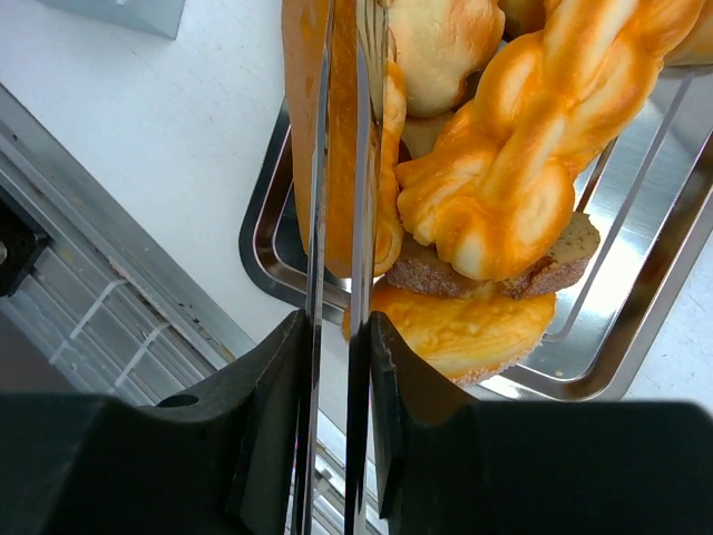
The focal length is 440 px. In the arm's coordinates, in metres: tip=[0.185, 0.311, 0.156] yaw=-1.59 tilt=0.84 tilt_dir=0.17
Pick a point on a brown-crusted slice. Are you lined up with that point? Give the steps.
Brown-crusted slice: pixel (419, 272)
Where the gripper would land if it went straight down: (381, 292)
Gap right in the image ~ 0.022 m
Gap up in the image ~ 0.013 m
Image right, in the arm's axes = (cos(yaw), sin(yaw)) = (cos(-1.59), sin(-1.59)) = (-0.019, -1.000)
Image up, in the arm's axes = (-sin(yaw), cos(yaw)) = (1.000, -0.019)
Move = gap right * image right + gap up * image up = 0.022 * (-0.019, -1.000) + 0.013 * (1.000, -0.019) = (0.013, -0.022) m
New position = tip + move = (0.185, 0.311) + (0.013, -0.022) = (0.198, 0.289) m
Distance to move = sqrt(0.013**2 + (-0.022)**2) = 0.026 m
Lined up (within 0.02 m)? 0.026 >= 0.02, so no
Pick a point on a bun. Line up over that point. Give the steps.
Bun: pixel (488, 197)
Where the gripper would land if it went straight down: (381, 292)
Gap right in the image ~ 0.052 m
Gap up in the image ~ 0.047 m
Image right, in the arm's axes = (cos(yaw), sin(yaw)) = (cos(-1.59), sin(-1.59)) = (-0.019, -1.000)
Image up, in the arm's axes = (-sin(yaw), cos(yaw)) = (1.000, -0.019)
Move = gap right * image right + gap up * image up = 0.052 * (-0.019, -1.000) + 0.047 * (1.000, -0.019) = (0.046, -0.053) m
New position = tip + move = (0.185, 0.311) + (0.046, -0.053) = (0.231, 0.258) m
Distance to move = sqrt(0.046**2 + (-0.053)**2) = 0.070 m
Already lined up (within 0.02 m)? 0.070 >= 0.02, so no
